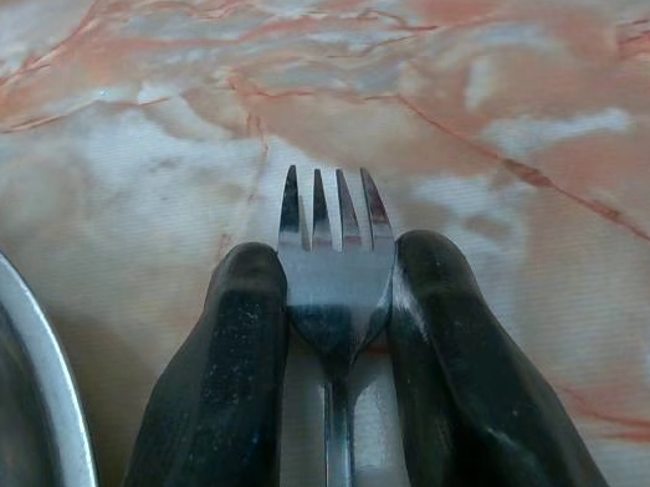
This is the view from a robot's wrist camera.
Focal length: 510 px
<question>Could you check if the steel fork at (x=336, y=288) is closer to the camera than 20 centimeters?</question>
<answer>Yes</answer>
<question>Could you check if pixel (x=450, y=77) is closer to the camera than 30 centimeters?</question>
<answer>Yes</answer>
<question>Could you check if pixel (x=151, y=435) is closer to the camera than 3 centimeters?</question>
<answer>No</answer>
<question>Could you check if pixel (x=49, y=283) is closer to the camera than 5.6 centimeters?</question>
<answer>No</answer>
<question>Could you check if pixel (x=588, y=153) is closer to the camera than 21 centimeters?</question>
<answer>Yes</answer>
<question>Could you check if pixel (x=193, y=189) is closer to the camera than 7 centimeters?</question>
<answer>No</answer>
